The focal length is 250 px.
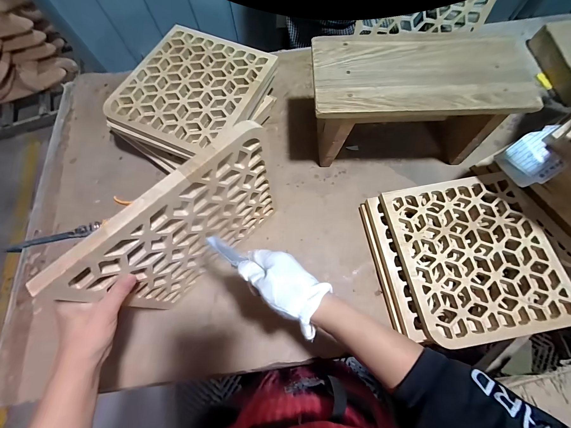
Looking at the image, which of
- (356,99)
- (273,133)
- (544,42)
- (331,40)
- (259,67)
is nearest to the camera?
(356,99)

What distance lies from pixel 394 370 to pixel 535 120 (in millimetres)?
937

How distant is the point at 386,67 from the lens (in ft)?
1.522

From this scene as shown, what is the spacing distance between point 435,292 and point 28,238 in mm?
898

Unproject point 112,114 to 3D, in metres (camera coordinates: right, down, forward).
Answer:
(-0.373, -0.215, 0.541)

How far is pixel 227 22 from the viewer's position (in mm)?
1753

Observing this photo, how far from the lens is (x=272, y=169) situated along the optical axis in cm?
60.4

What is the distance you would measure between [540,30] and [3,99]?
305.3cm

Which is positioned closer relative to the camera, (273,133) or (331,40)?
(331,40)

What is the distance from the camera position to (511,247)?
518 millimetres

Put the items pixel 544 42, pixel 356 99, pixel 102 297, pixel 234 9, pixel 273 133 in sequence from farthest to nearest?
pixel 234 9 → pixel 544 42 → pixel 273 133 → pixel 356 99 → pixel 102 297

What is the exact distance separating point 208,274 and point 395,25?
2.628 ft

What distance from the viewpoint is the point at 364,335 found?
0.845 feet

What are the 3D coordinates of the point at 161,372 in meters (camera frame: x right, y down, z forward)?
(-0.226, 0.289, 0.456)

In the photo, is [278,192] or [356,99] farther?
[278,192]

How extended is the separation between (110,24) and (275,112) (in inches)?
64.12

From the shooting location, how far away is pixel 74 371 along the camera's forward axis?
277 mm

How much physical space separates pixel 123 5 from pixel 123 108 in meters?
1.545

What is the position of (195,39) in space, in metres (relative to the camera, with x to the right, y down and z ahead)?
(-0.223, -0.436, 0.624)

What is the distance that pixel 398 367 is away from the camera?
0.794ft

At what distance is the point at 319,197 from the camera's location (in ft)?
1.949

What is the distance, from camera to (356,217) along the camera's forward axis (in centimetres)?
57.4

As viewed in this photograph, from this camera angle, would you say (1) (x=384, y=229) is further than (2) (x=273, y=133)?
No
